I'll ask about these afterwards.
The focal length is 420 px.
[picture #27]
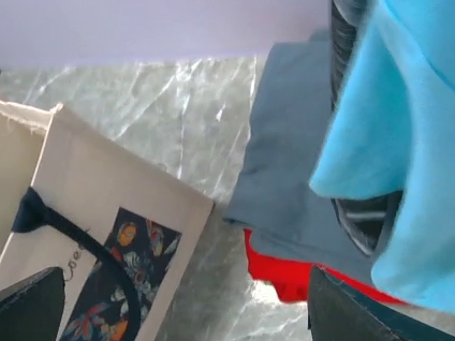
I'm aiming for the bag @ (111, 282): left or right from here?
Left

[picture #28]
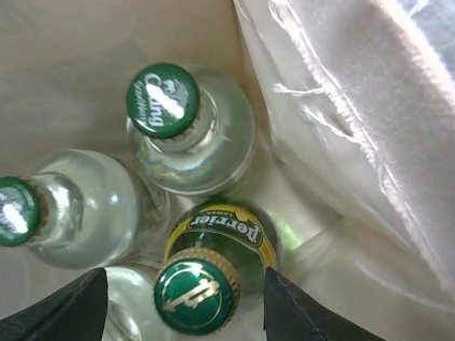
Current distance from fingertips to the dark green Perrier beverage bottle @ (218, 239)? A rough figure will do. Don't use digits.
Four centimetres

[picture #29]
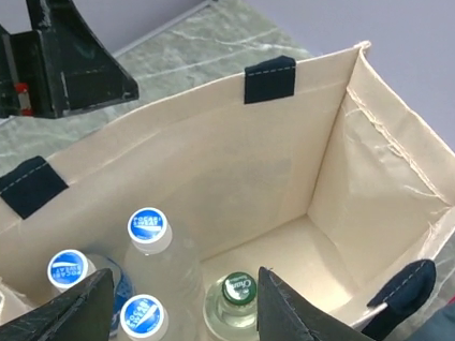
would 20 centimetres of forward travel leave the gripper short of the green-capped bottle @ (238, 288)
No

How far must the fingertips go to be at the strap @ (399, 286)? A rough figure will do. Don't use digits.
Fourteen centimetres

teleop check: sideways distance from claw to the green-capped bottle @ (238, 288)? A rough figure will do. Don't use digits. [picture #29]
Right: four centimetres

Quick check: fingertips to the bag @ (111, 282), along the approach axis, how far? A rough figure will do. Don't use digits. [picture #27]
Fourteen centimetres

